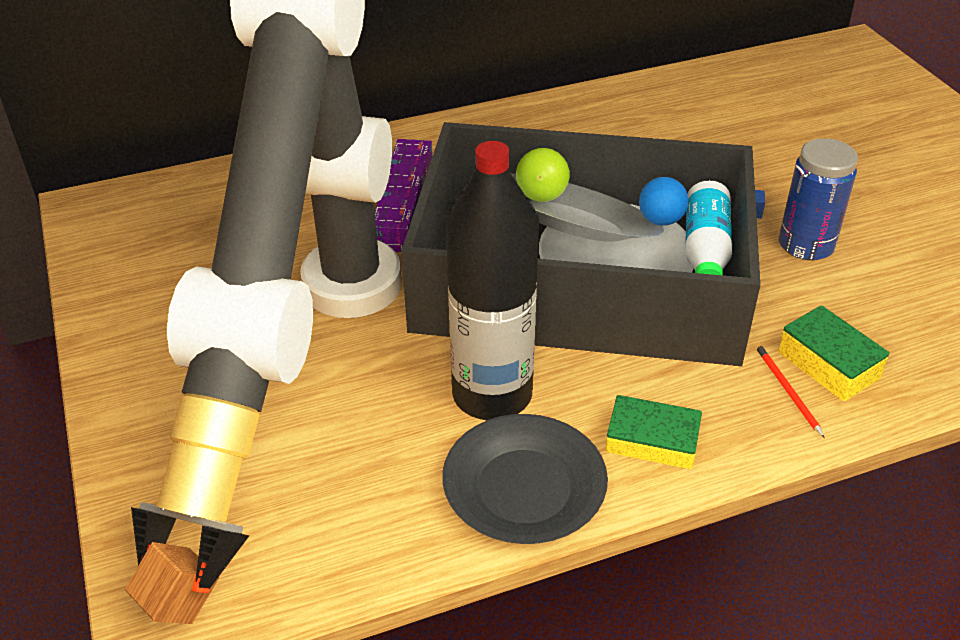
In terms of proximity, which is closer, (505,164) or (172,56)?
(505,164)

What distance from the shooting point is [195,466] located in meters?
0.886

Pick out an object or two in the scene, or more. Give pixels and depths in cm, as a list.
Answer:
- ball (663,201): 122.2 cm
- plate (593,215): 129.6 cm

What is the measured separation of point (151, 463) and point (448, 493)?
0.311 metres

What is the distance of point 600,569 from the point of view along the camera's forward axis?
210.6 centimetres

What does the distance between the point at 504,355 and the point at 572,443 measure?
11.6 centimetres

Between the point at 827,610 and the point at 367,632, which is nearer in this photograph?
the point at 367,632

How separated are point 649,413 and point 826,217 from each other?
1.198ft

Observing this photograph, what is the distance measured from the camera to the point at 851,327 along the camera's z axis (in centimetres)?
117.6

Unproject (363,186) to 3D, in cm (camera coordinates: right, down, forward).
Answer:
(-12.3, -14.1, 112.8)

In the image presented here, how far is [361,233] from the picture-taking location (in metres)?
1.203

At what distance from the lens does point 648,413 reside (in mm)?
1100

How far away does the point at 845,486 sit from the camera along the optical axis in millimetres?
2252

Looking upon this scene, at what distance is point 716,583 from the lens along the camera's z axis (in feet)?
6.826

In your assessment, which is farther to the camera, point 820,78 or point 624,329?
point 820,78

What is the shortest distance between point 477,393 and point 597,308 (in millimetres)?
167

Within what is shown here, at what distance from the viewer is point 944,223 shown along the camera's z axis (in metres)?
1.377

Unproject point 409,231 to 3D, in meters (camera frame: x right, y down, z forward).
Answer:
(-0.078, -0.097, 1.179)
